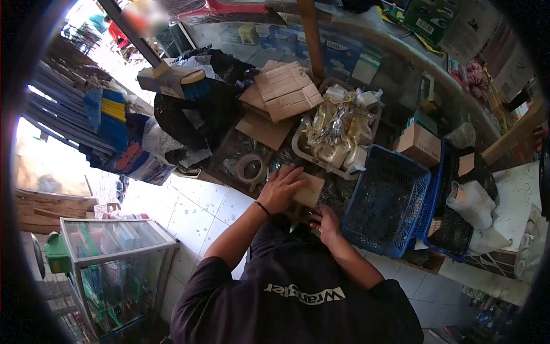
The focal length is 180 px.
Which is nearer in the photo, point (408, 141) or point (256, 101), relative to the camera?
point (408, 141)

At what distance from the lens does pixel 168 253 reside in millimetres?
1162

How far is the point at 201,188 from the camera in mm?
1405

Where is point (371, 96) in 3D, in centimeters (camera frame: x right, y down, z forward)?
(29.1, -26.8, 50.0)

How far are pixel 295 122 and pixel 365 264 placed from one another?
1.578ft

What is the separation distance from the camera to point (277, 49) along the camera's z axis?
535mm

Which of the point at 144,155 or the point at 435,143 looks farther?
the point at 144,155

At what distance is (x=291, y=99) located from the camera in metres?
0.490

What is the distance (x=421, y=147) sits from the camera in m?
0.387

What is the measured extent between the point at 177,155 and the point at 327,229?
49.3 cm

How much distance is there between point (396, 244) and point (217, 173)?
66.6 centimetres

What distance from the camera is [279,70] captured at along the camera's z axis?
524mm

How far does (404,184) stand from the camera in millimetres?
506

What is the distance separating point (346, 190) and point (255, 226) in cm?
33.2

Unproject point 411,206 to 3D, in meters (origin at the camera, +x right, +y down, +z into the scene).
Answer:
(0.429, 0.103, 0.480)

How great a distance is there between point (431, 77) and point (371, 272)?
714 millimetres

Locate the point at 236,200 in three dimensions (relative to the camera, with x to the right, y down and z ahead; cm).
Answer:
(-38.1, 19.3, 134.9)

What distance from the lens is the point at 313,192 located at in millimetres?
478

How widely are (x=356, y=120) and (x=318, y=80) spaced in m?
0.200

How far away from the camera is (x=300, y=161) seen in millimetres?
615
